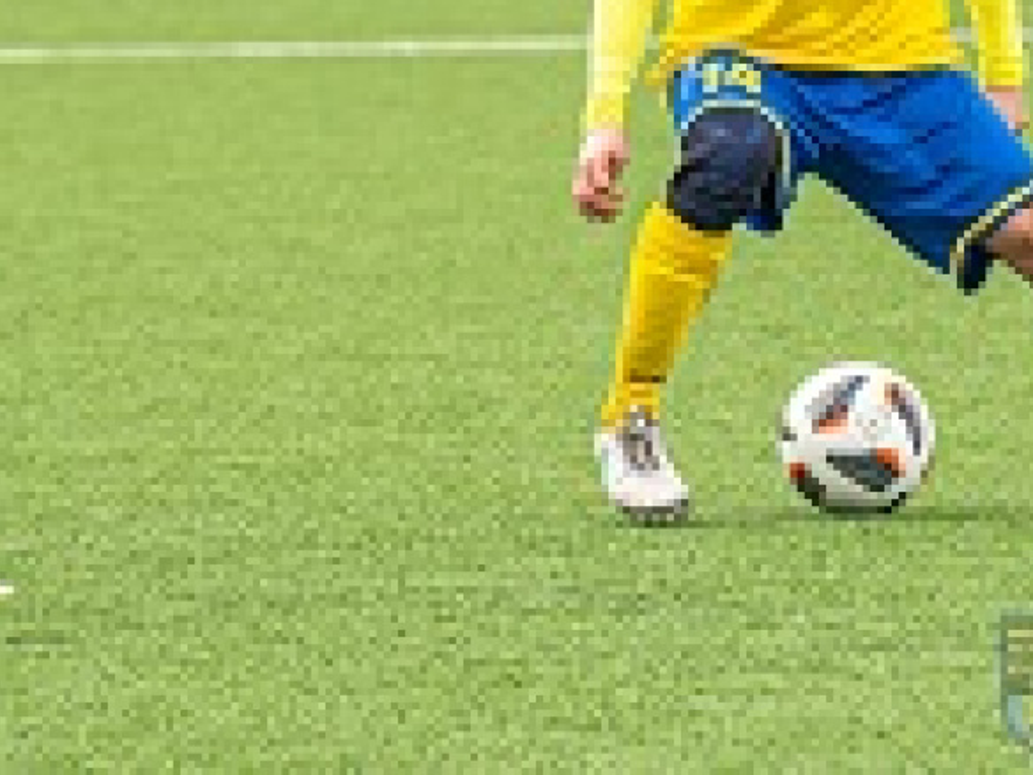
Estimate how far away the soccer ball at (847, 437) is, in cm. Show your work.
Opposite edges: (777, 437), (936, 437)
Physical size ≈ 26.7 cm
Apparent size = 936 - 777 = 159 px
Focal length ≈ 11410 px
Distance from the camera = focal length × physical size / apparent size = 11410 × 26.7 / 159 = 1916.0 cm
